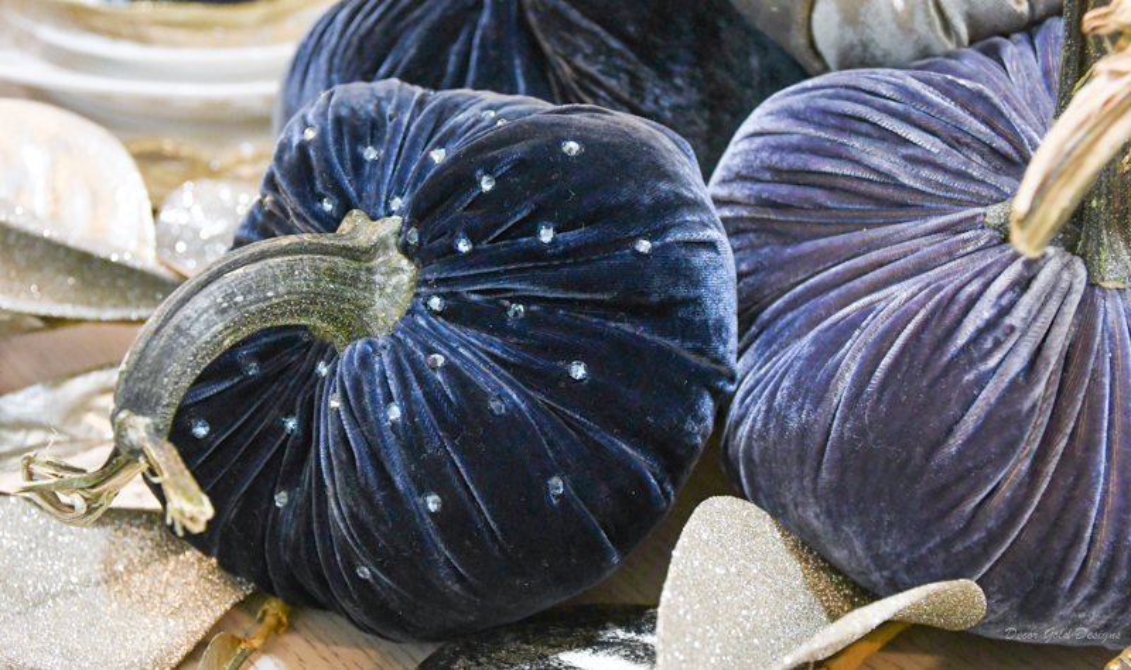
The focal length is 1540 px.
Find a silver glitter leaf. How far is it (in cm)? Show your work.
Position in the image: (201, 222)
Endpoints: (163, 262), (241, 183)
Size in pixels = sqrt((241 - 163)^2 + (262 - 183)^2) = 111 px
True size ≈ 3.5 cm
Distance from the camera = focal length * true size / size in pixels = 1540 * 3.5 / 111 = 48.6 cm
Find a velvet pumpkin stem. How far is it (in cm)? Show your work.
Position in the image: (211, 327)
Endpoints: (44, 508), (397, 216)
Size in pixels = sqrt((397 - 44)^2 + (508 - 216)^2) = 458 px
True size ≈ 10.1 cm
Distance from the camera = focal length * true size / size in pixels = 1540 * 10.1 / 458 = 34.0 cm
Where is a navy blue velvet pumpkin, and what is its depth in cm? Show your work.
Position in the image: (472, 361)
Endpoints: (299, 602), (642, 123)
Size in pixels = sqrt((642 - 299)^2 + (602 - 123)^2) = 589 px
True size ≈ 13.6 cm
Distance from the camera = focal length * true size / size in pixels = 1540 * 13.6 / 589 = 35.6 cm
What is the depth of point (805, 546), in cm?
36.7
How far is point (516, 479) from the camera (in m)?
0.342
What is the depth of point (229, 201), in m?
0.498
